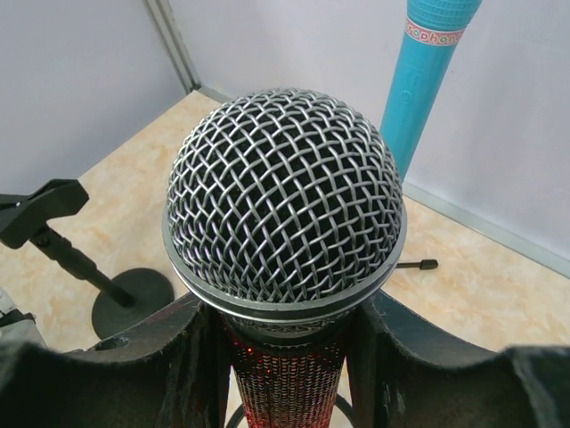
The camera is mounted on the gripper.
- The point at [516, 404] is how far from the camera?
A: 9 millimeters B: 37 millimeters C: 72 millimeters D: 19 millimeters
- B
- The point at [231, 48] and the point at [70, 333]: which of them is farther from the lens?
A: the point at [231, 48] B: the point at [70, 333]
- A
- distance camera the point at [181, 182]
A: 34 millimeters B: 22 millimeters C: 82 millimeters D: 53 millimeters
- C
